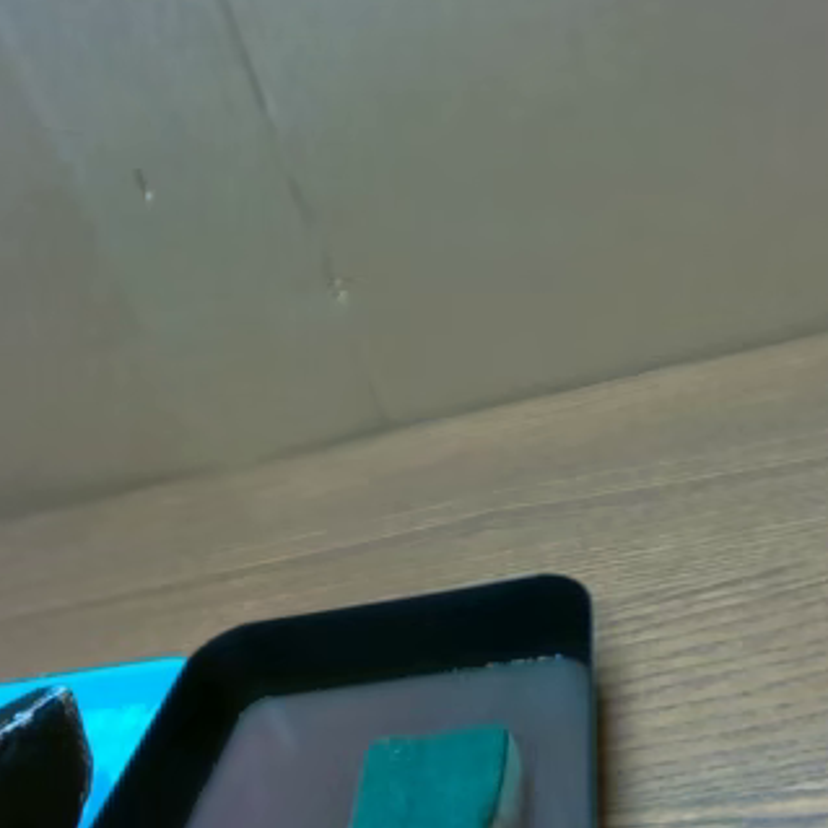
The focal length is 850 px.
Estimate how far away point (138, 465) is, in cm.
69.0
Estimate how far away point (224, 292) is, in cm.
61.2
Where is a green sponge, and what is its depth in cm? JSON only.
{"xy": [437, 800], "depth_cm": 29.0}
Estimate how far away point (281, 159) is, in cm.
56.4
